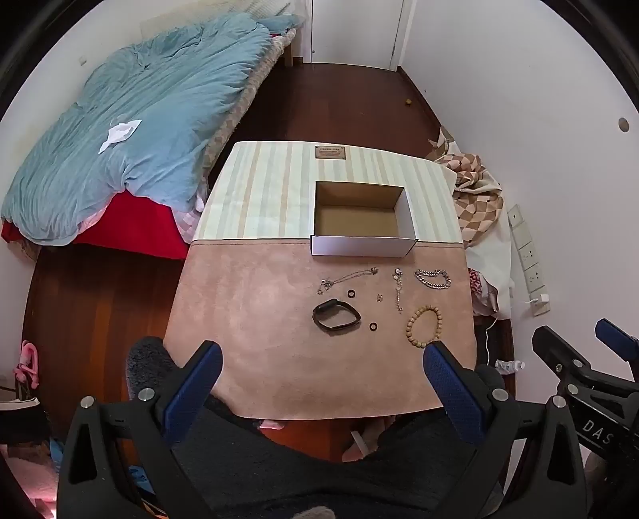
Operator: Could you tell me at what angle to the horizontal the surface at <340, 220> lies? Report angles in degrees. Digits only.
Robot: 2
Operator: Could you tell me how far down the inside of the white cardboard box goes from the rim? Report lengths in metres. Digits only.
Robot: 0.067
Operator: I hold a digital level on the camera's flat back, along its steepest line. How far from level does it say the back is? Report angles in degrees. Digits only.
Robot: 26
